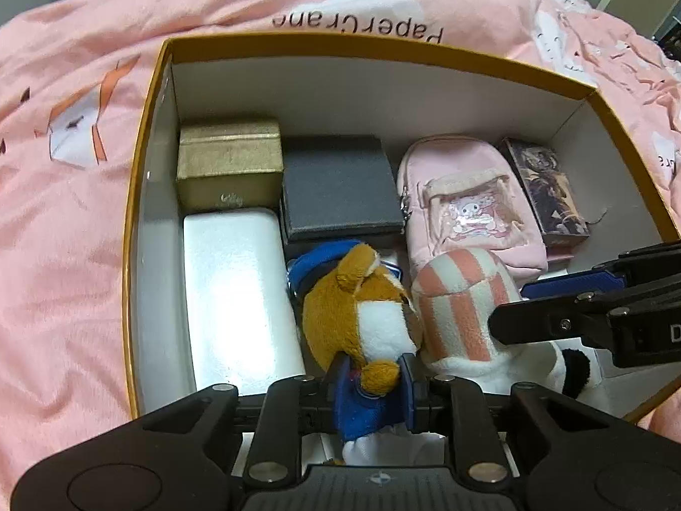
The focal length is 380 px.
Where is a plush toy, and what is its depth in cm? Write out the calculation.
Position in the image: (357, 311)
Edge pixels: (321, 367), (403, 288)
Span in the image = sqrt((403 - 321)**2 + (367 - 288)**2) = 114 px
Real span ~ 5.1 cm
Depth = focal length * real span / span in the image = 380 * 5.1 / 114 = 17.0 cm
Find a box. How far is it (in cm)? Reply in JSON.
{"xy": [229, 164], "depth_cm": 17.7}
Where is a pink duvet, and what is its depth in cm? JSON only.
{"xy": [65, 230], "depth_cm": 16.2}
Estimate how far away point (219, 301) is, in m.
0.17
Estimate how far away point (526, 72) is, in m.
0.22
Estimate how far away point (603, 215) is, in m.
0.25
